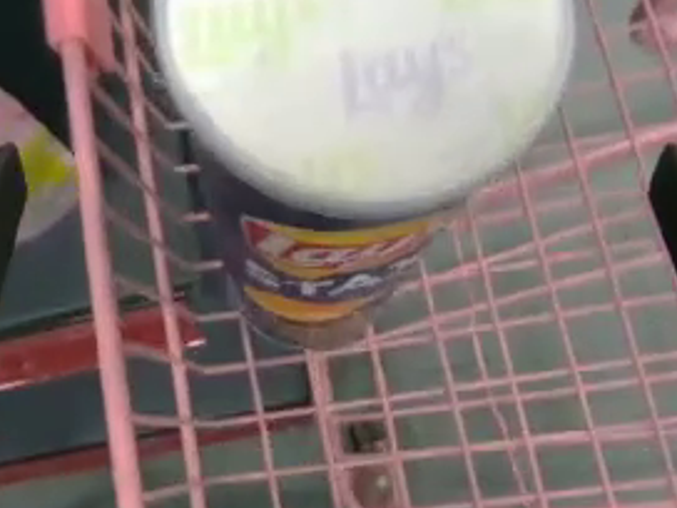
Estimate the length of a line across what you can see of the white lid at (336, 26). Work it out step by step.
Physical span: about 6.6 cm
Opposite edges: (155, 26), (571, 26)
Span in the image = 571 - 155 = 416 px
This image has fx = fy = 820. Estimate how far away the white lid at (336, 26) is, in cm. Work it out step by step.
Distance = focal length * physical span / span in the image = 820 * 6.6 / 416 = 13.0 cm
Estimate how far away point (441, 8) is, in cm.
13.0
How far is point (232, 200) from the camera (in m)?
0.150
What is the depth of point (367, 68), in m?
0.127
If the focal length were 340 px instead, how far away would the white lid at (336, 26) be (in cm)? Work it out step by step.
Distance = focal length * physical span / span in the image = 340 * 6.6 / 416 = 5.4 cm
